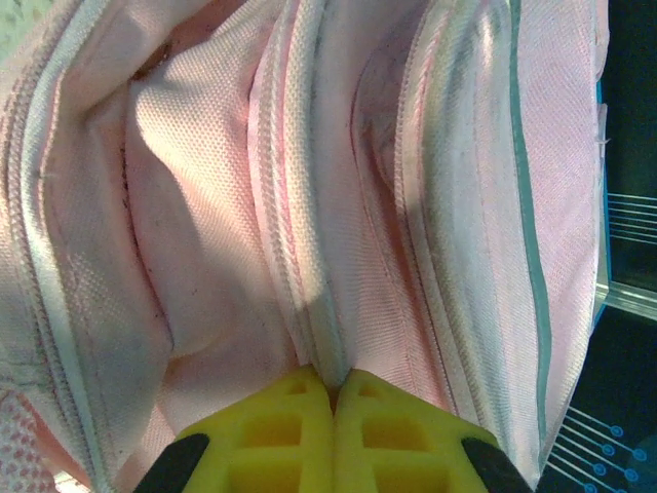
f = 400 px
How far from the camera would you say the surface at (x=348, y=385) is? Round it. 8 centimetres.
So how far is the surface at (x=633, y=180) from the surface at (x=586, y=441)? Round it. 46 centimetres.
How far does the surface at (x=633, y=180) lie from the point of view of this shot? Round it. 61 centimetres.
